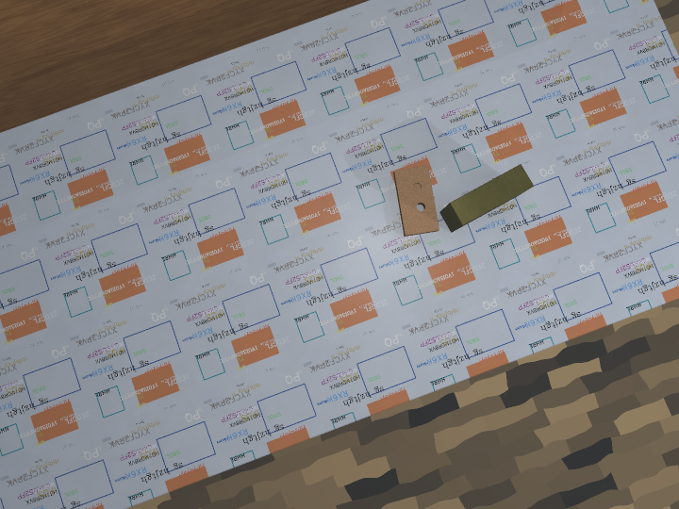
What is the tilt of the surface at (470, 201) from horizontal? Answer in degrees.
0 deg
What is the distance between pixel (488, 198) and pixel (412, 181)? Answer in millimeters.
140 millimetres
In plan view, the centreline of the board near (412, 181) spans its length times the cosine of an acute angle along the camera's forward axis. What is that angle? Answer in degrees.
4 deg
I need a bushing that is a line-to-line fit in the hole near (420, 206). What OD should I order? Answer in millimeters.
15 millimetres
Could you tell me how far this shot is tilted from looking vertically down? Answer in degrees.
5 deg
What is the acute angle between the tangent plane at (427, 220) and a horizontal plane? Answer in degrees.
0 deg
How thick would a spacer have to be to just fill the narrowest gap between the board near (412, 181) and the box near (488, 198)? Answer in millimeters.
9 millimetres
